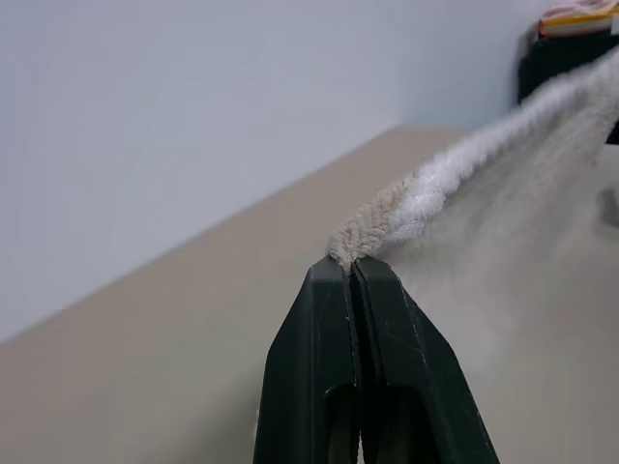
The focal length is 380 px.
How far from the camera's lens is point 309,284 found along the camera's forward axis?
7.6 centimetres

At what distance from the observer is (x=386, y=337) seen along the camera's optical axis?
64 mm

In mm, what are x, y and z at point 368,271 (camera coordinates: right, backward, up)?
(12, -80, -8)

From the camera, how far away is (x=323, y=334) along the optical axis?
0.211ft

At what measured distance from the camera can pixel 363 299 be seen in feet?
0.236

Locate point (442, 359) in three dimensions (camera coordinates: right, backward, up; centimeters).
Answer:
(2.2, -6.3, -2.1)

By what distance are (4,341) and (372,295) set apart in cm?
59.1

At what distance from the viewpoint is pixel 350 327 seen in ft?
0.222

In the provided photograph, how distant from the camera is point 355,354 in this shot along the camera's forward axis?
0.210 ft

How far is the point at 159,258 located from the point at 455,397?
0.591 metres

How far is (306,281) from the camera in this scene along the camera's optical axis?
0.079 metres

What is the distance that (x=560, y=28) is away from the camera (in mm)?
990

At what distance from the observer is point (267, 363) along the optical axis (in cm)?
6.3

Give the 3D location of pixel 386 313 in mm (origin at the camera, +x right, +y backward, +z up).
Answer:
(14, -68, -14)
